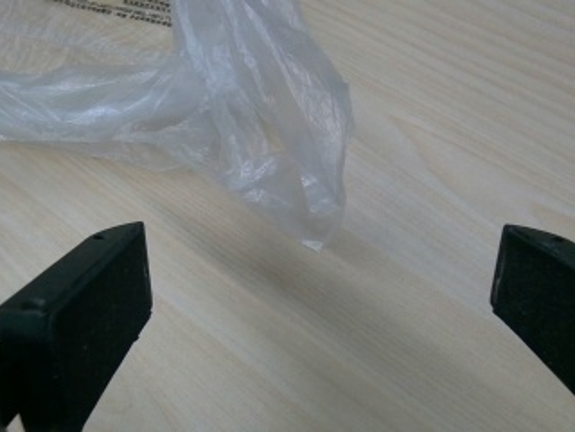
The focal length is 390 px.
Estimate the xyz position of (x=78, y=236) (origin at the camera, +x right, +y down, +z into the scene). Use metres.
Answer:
(-0.110, 0.011, 0.204)

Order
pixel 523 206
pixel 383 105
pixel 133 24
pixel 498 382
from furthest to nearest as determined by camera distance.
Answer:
pixel 133 24 > pixel 383 105 > pixel 523 206 > pixel 498 382

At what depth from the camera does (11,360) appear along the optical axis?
0.060 meters

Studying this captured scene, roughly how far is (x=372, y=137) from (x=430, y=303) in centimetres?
9.2

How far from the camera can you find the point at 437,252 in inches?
7.63

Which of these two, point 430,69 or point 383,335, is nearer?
point 383,335

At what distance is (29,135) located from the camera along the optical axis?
215 mm

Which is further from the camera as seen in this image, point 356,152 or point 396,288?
point 356,152

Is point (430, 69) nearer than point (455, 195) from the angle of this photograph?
No

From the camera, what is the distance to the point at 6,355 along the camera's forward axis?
6.0cm

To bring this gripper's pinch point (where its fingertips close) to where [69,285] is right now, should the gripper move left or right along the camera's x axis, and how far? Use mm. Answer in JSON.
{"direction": "left", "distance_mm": 46}

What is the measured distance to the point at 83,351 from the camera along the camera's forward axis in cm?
6.8

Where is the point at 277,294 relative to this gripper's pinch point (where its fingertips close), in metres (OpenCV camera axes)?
(-0.013, 0.030, 0.078)

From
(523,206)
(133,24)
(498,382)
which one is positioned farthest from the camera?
(133,24)

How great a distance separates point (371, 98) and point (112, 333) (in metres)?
0.189

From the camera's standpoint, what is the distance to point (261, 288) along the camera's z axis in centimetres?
19.2

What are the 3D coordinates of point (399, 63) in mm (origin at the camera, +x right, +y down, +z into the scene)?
(66, -89, 228)

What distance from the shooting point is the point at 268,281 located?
19.3cm

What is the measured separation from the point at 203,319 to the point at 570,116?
22.4 cm

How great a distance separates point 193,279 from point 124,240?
11.3 centimetres

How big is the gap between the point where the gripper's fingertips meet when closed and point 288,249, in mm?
86

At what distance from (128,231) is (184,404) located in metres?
0.122

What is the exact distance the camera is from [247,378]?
7.07 inches

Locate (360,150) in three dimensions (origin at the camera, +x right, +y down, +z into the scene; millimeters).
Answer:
(40, -36, 213)

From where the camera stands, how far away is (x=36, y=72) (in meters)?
0.233

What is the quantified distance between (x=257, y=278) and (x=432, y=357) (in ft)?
0.294

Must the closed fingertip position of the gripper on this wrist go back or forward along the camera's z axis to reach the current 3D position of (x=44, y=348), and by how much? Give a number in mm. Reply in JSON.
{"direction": "back", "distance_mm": 52}
